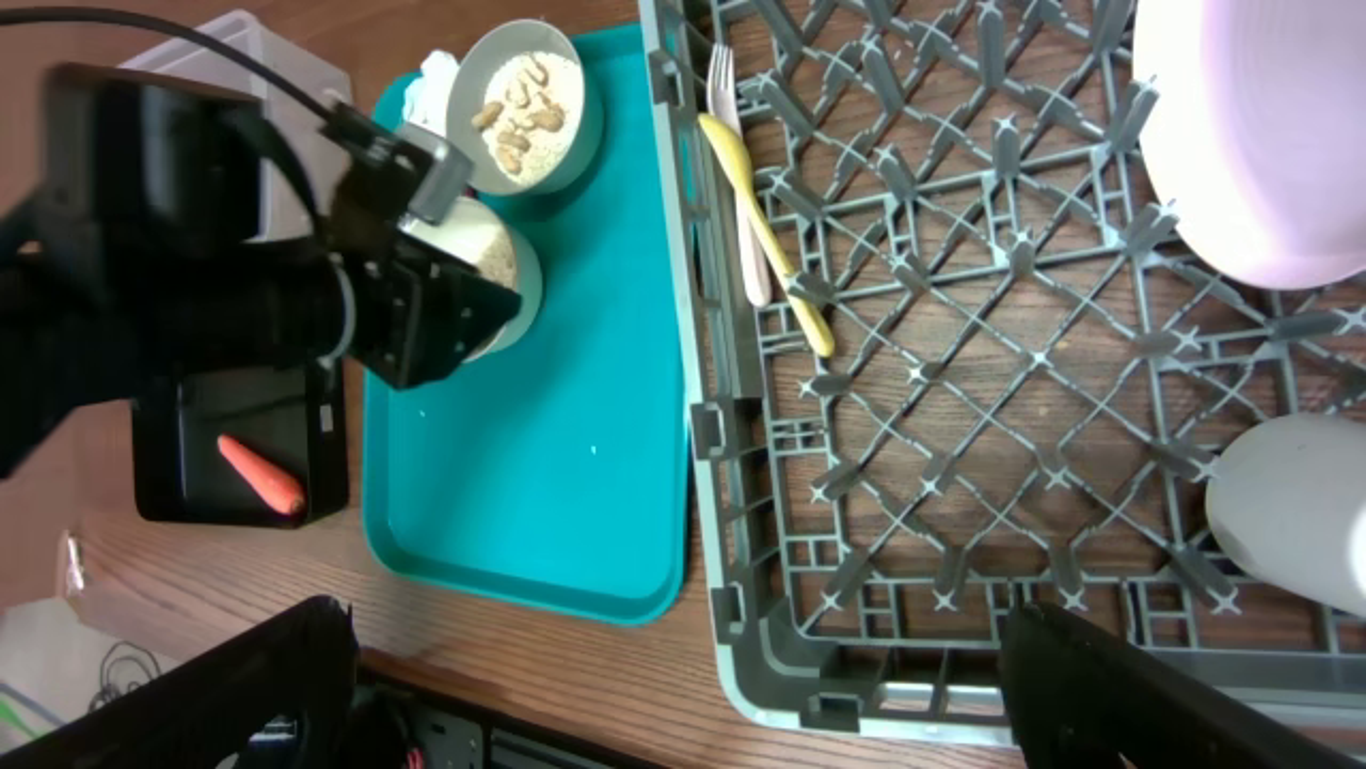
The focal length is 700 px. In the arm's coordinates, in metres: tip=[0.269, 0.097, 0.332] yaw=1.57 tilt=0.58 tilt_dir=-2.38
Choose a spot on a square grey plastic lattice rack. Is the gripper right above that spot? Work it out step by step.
Square grey plastic lattice rack: pixel (950, 473)
Spot straight below the gripper: (919, 433)
Gap right in the image ≈ 0.019 m
Gap up in the image ≈ -0.016 m
Image right, in the arm's axes = (cos(yaw), sin(yaw)) = (cos(1.57), sin(1.57)) = (0.001, 1.000)
Image up, in the arm's axes = (-sin(yaw), cos(yaw)) = (-1.000, 0.001)
Move = gap right × image right + gap up × image up = 0.019 × (0.001, 1.000) + (-0.016) × (-1.000, 0.001) = (0.016, 0.019) m
Target = tip + move = (0.269, 0.097) + (0.016, 0.019) = (0.285, 0.116) m
Distance to move = √(0.016² + 0.019²) = 0.025 m
Lined up (within 0.02 m)? 0.025 ≥ 0.02, so no
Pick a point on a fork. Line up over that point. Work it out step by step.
Fork: pixel (722, 107)
Spot straight below the gripper: (919, 433)
Gap right in the image ≈ -0.113 m
Gap up in the image ≈ 0.195 m
Image right, in the arm's axes = (cos(yaw), sin(yaw)) = (cos(1.57), sin(1.57)) = (0.001, 1.000)
Image up, in the arm's axes = (-sin(yaw), cos(yaw)) = (-1.000, 0.001)
Move = gap right × image right + gap up × image up = -0.113 × (0.001, 1.000) + 0.195 × (-1.000, 0.001) = (-0.195, -0.113) m
Target = tip + move = (0.269, 0.097) + (-0.195, -0.113) = (0.074, -0.016) m
Distance to move = √((-0.195)² + (-0.113)²) = 0.225 m
Already lined up (within 0.02 m)? 0.225 ≥ 0.02, so no
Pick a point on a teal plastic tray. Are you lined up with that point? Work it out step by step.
Teal plastic tray: pixel (523, 468)
Spot straight below the gripper: (919, 433)
Gap right in the image ≈ -0.287 m
Gap up in the image ≈ -0.039 m
Image right, in the arm's axes = (cos(yaw), sin(yaw)) = (cos(1.57), sin(1.57)) = (0.001, 1.000)
Image up, in the arm's axes = (-sin(yaw), cos(yaw)) = (-1.000, 0.001)
Move = gap right × image right + gap up × image up = -0.287 × (0.001, 1.000) + (-0.039) × (-1.000, 0.001) = (0.039, -0.287) m
Target = tip + move = (0.269, 0.097) + (0.039, -0.287) = (0.308, -0.190) m
Distance to move = √(0.039² + (-0.287)²) = 0.290 m
Lined up (within 0.02 m)? 0.290 ≥ 0.02, so no
